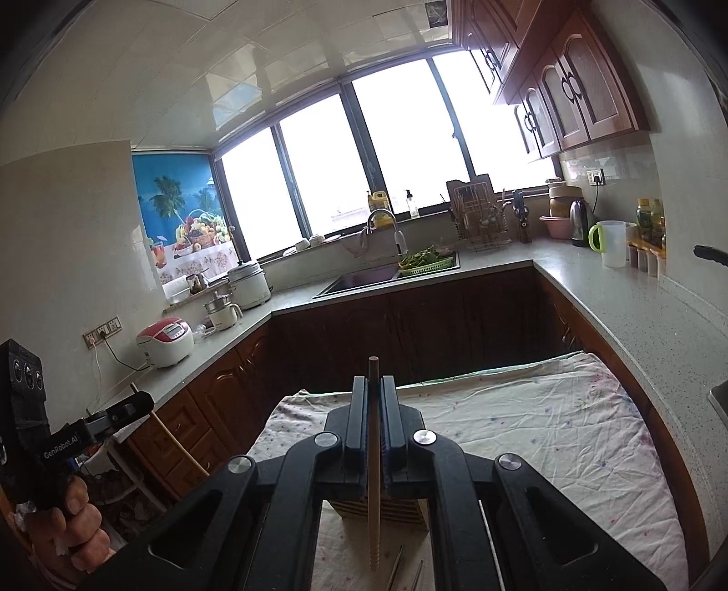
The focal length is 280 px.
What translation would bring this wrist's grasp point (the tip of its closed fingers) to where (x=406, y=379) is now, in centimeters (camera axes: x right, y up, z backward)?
(20.4, -34.4, -140.4)

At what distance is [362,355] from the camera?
5.064 ft

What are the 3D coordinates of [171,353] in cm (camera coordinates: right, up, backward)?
(-96.4, -20.0, -110.3)

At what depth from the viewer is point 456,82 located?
4.639ft

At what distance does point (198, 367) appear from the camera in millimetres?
1054

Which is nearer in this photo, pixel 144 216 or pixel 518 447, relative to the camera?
pixel 518 447

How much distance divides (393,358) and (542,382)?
3.423ft

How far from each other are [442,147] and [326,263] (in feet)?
3.892

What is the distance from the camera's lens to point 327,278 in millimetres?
2009

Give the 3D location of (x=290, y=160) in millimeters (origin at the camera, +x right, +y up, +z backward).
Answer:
(-648, 1231, -1972)

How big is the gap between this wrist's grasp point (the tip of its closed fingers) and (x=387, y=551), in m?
0.325

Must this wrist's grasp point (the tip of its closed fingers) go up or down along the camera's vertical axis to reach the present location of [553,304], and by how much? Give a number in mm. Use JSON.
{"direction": "up", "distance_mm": 65}

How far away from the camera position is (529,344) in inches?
48.62

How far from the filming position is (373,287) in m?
1.401

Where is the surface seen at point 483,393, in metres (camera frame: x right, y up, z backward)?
(0.235, -0.169, -0.530)

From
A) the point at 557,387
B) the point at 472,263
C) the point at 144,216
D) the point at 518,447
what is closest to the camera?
the point at 518,447

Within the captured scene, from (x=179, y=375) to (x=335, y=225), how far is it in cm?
155.7

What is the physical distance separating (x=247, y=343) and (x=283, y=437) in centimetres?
93.3

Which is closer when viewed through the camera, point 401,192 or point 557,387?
point 557,387

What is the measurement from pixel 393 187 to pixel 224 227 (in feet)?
4.886

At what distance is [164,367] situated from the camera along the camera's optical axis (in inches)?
45.29

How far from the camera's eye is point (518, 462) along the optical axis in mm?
64

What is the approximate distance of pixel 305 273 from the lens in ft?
6.841

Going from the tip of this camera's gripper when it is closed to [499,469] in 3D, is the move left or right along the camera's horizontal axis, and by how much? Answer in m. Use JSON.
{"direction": "right", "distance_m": 0.035}

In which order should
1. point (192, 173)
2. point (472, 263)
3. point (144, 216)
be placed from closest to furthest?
point (472, 263) < point (144, 216) < point (192, 173)

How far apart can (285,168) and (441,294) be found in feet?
5.379
